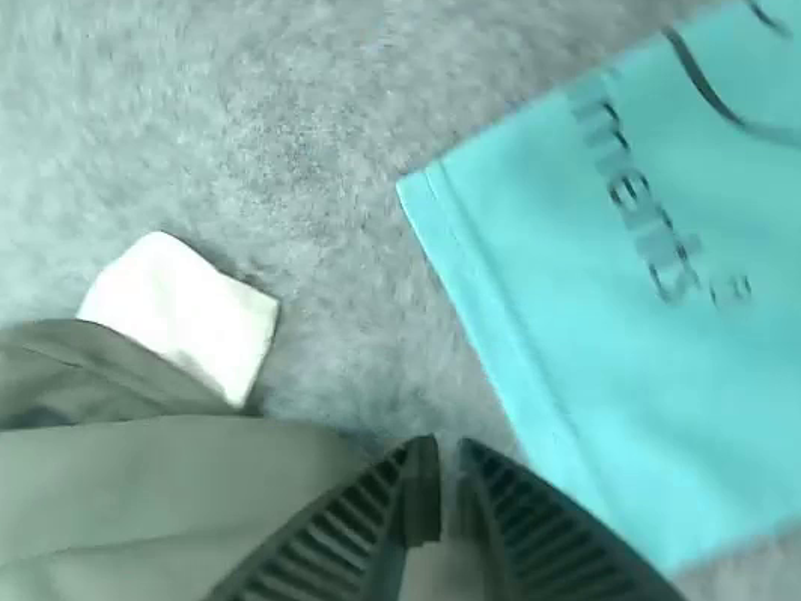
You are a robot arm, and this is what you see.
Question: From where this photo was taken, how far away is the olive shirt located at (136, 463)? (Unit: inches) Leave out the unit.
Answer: 8.1

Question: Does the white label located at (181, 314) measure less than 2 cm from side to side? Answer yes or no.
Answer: No.

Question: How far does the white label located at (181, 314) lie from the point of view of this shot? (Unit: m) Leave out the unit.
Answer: 0.233

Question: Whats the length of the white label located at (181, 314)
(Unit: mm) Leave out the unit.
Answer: 61

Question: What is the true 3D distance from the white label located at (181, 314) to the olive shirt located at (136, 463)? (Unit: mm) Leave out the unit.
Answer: 53

